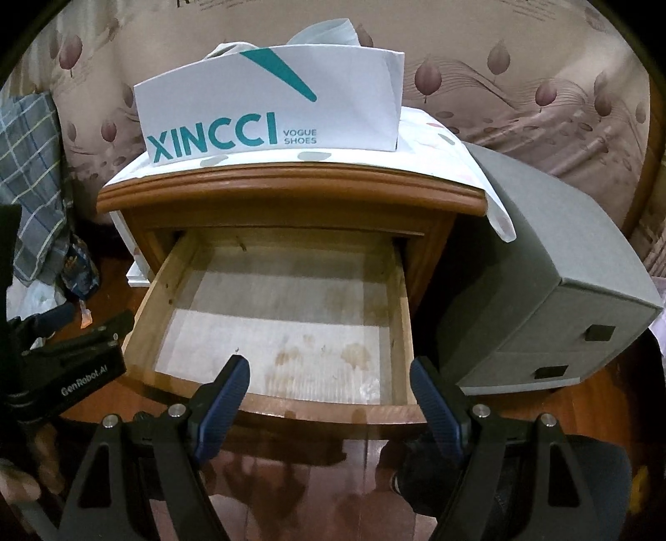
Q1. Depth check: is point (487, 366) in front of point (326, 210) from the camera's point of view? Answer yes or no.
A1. No

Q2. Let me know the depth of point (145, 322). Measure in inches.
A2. About 11.5 in

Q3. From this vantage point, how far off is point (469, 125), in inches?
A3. About 17.3 in

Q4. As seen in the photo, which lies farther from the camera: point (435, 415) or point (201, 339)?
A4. Point (201, 339)

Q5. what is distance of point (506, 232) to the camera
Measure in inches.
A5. About 9.0 in

